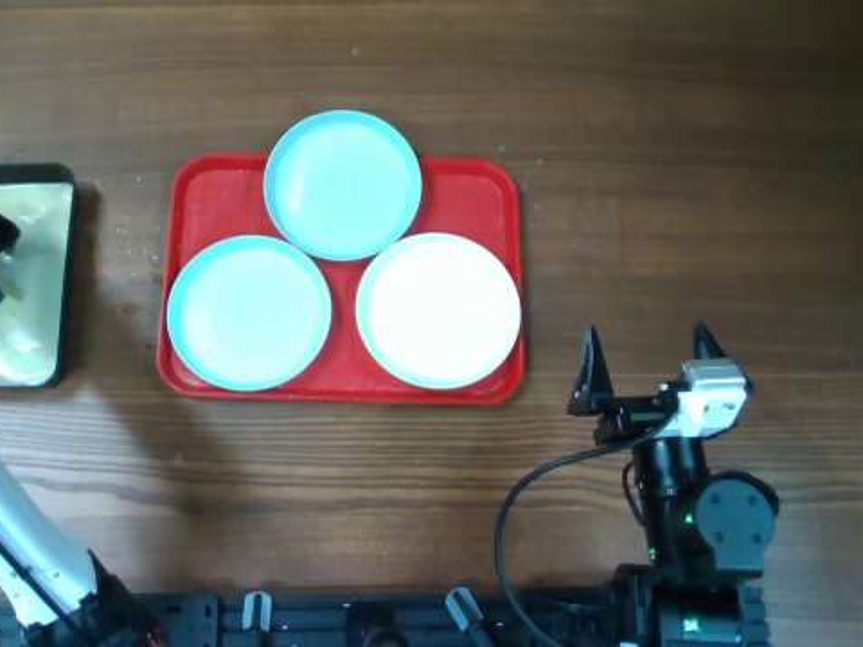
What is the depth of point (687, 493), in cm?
61.9
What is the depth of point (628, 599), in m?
0.664
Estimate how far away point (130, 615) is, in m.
0.709
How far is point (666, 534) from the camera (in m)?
0.660
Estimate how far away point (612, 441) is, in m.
0.726
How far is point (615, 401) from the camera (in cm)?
68.4
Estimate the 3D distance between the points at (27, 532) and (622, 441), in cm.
50.2
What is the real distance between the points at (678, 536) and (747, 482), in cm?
6.7
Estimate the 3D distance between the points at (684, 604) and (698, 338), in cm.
23.7
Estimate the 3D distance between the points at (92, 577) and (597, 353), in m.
0.472
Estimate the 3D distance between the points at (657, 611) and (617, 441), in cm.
14.9
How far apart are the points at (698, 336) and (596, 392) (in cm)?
13.2
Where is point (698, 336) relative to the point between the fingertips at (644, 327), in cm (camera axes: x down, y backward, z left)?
0.8, 0.2, -4.8
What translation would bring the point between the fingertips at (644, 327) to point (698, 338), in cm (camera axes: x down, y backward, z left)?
1.0, 0.2, -4.8
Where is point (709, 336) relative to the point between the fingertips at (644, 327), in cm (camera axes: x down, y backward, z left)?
0.8, 1.7, -5.1
